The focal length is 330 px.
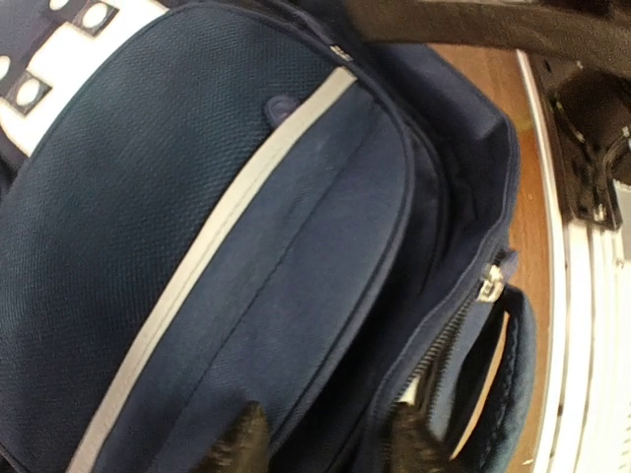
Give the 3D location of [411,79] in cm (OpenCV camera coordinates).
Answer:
(3.8, -7.2, 12.8)

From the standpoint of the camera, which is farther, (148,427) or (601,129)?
(601,129)

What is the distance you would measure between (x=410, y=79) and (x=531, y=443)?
22.8cm

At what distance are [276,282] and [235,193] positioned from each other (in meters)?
0.034

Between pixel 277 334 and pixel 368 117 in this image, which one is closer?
pixel 277 334

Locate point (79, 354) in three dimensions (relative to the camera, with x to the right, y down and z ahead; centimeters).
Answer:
(-8.8, 3.9, 9.3)

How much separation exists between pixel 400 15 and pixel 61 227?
0.437 ft

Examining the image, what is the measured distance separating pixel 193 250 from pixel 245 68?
8.1 cm

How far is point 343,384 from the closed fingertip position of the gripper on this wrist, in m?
0.013

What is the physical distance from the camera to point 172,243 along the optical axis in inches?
4.16

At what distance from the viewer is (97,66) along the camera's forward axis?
120mm

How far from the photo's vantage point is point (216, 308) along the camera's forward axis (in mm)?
103

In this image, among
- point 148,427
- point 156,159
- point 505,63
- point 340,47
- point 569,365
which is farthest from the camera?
point 505,63

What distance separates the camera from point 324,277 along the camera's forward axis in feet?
0.356

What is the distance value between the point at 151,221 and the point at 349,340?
7.9 cm

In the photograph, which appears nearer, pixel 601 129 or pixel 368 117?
pixel 368 117

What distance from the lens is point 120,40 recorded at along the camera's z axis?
12.4 centimetres

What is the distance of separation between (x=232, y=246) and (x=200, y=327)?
0.029m

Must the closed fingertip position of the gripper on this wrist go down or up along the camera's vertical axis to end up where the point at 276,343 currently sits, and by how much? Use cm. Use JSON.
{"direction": "up", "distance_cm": 2.2}

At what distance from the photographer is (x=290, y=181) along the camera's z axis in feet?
0.378

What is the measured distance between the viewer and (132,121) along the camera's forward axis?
0.372ft

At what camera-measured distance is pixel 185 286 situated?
0.103m

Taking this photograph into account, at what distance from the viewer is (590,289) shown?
19.3 centimetres

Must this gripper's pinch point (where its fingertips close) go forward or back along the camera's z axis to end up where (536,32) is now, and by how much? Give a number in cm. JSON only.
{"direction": "back", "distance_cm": 4.6}

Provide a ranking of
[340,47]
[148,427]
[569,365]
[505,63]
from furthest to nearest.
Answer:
[505,63] > [569,365] > [340,47] > [148,427]

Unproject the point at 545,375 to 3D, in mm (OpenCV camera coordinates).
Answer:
(147, 86, 175)

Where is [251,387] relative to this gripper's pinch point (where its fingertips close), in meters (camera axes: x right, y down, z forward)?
(-0.024, -0.008, 0.005)
